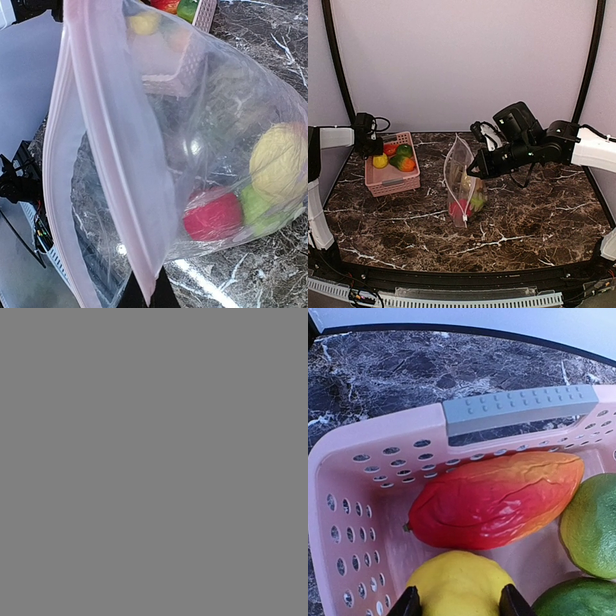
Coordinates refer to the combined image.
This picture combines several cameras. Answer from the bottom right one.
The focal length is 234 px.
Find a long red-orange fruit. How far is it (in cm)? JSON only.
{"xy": [495, 498], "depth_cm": 11.6}
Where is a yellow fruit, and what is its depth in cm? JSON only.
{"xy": [457, 590], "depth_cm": 8.8}
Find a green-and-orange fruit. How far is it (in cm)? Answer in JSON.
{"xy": [593, 611], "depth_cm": 10.1}
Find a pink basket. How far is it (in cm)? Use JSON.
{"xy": [366, 512], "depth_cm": 13.6}
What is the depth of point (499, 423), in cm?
10.3
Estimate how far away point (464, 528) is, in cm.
11.8
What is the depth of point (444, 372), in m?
0.198
